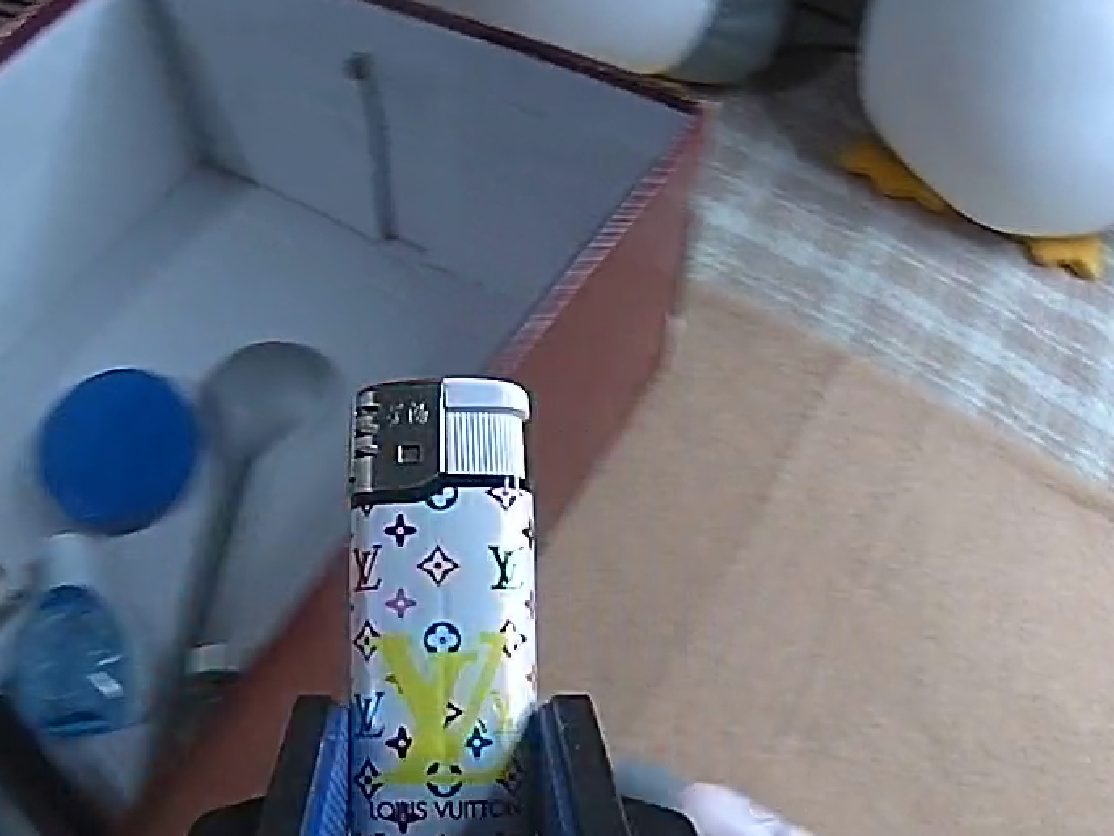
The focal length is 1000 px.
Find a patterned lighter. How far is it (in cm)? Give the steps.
Pixel: (438, 494)
Edge pixels: (353, 700), (534, 698)
Apparent span = sqrt((534 - 353)^2 + (700 - 698)^2) = 181 px
Actual span: about 2.1 cm
Depth = focal length * actual span / apparent span = 1000 * 2.1 / 181 = 11.6 cm
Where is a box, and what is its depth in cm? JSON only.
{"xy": [196, 159], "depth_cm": 34.1}
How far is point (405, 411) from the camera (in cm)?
12.4
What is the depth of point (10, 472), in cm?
28.7
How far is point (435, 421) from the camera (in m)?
0.123
